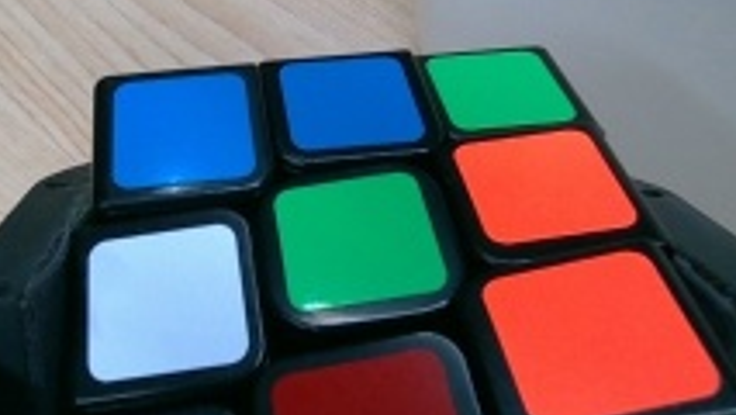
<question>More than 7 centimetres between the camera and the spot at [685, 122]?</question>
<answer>yes</answer>
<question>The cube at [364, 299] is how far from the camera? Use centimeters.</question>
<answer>8 centimetres</answer>
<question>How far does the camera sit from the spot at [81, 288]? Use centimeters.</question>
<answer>8 centimetres</answer>
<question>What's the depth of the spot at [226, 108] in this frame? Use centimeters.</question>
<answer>9 centimetres</answer>
